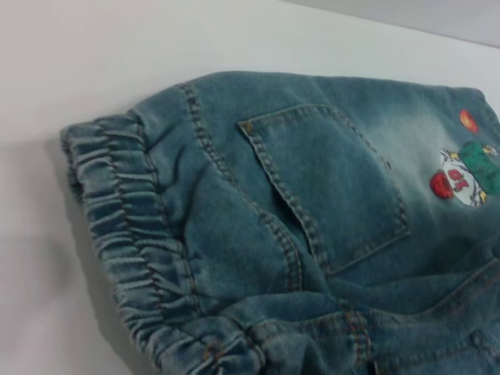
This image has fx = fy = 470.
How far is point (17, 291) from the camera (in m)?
0.223
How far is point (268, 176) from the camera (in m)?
0.318
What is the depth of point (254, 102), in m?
0.340
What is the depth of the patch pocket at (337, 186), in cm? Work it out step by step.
Physical size ~ 12.2 cm
Edges: (293, 107), (374, 252)
Apparent size = sqrt((374 - 293)**2 + (252 - 107)**2) = 166 px
Distance from the camera = focal length * physical size / apparent size = 470 * 12.2 / 166 = 34.5 cm
